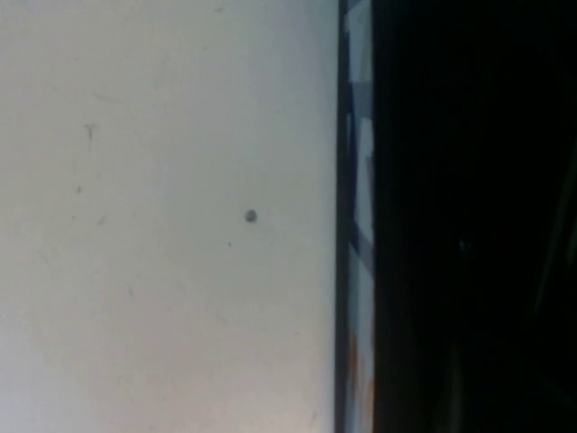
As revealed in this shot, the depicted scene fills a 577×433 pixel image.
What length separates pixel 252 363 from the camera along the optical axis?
156 millimetres

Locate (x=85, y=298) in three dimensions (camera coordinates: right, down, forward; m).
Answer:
(-0.056, 0.019, 0.152)

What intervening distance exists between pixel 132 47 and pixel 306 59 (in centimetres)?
4.4

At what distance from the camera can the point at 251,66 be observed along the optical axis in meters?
0.138

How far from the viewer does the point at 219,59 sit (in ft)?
0.450

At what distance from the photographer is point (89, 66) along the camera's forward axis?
137mm

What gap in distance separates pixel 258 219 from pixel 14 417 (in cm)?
8.8

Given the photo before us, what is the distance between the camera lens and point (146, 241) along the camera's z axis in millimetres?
149

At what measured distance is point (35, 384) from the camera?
6.02 inches

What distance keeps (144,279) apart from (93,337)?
2.2 centimetres

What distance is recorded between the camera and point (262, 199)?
0.477 ft

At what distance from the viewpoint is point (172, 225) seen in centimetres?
14.8

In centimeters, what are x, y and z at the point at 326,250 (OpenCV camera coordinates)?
(1.1, 0.6, 15.0)

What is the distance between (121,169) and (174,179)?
0.014 metres

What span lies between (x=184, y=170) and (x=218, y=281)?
3.2 centimetres

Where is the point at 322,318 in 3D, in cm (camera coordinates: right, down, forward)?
(1.0, 2.5, 15.3)

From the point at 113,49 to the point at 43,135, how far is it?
0.028m

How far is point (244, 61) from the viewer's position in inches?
5.42
